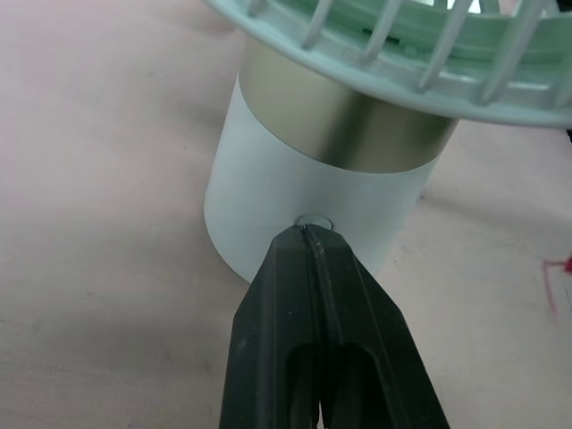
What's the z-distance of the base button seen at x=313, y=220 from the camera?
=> ~10.1 centimeters
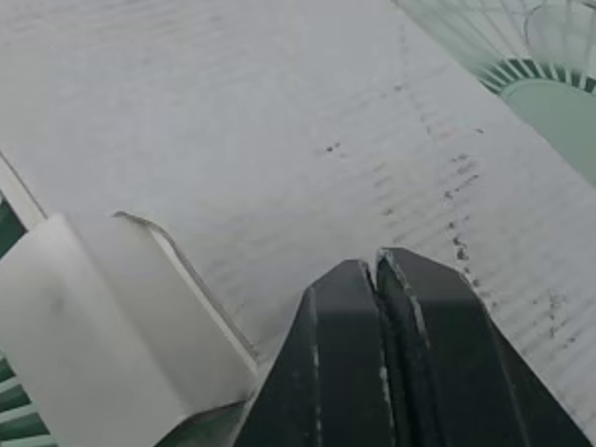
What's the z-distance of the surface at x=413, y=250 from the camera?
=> ~11.2 centimeters
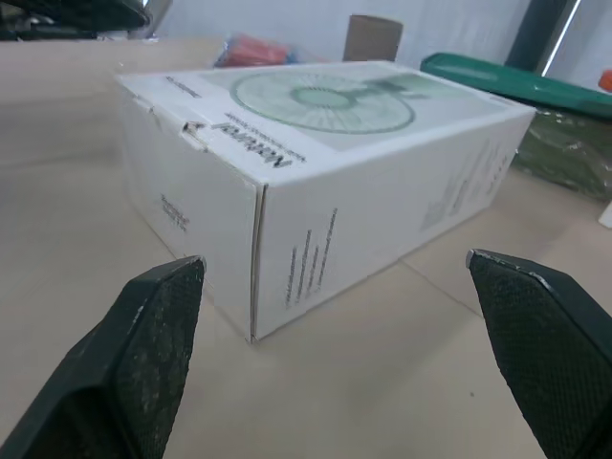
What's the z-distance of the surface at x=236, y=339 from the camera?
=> ~19.5 centimeters
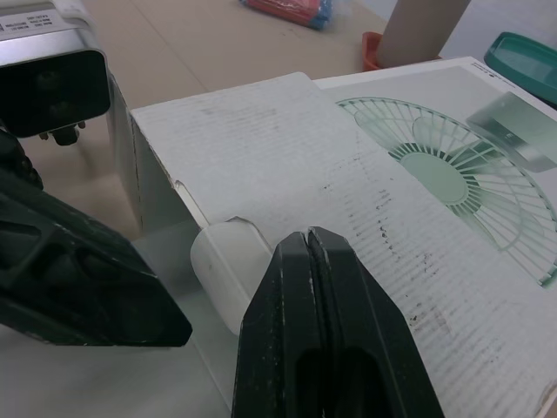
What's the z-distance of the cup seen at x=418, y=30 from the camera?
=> ~34.9 centimeters
